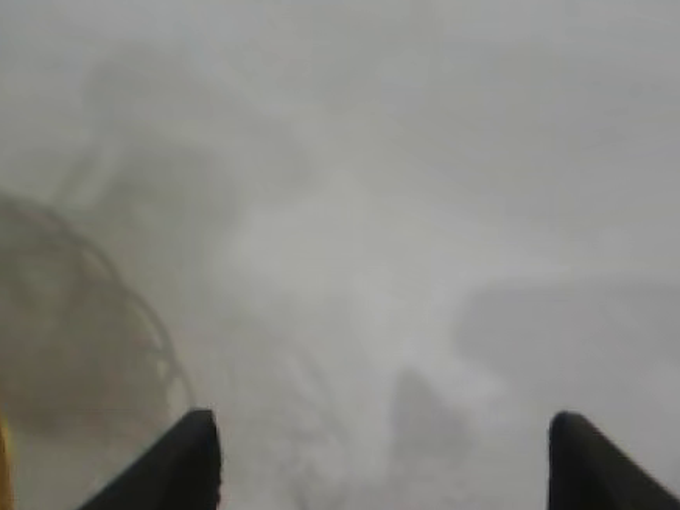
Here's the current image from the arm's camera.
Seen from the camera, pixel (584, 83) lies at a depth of 0.24 metres.
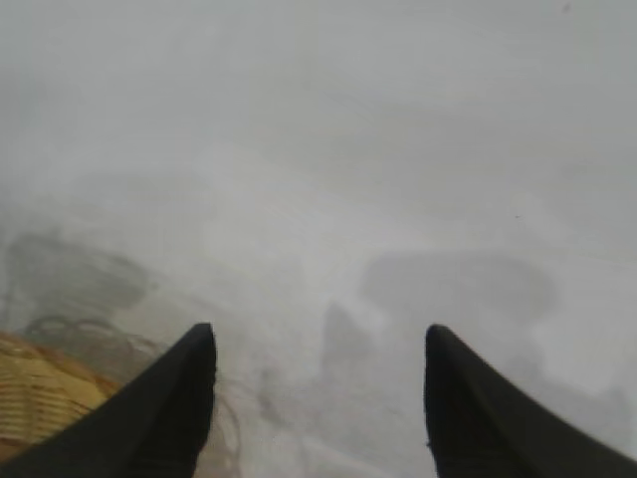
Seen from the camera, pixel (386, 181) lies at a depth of 0.25 metres.
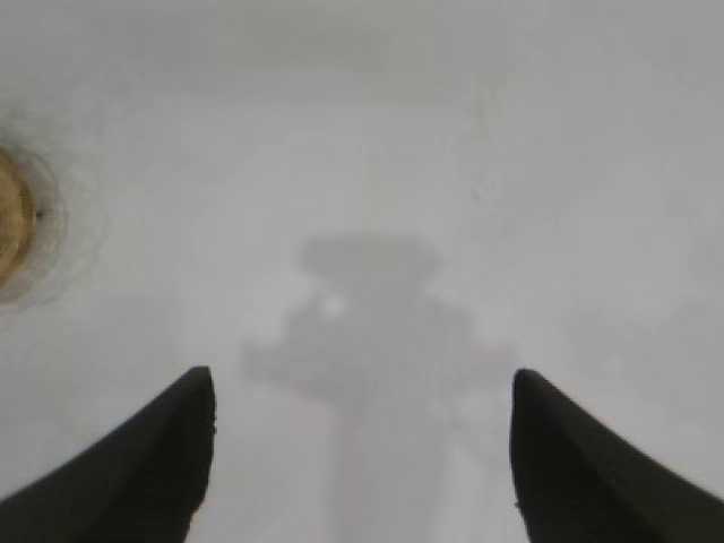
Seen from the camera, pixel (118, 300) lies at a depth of 0.38 metres.
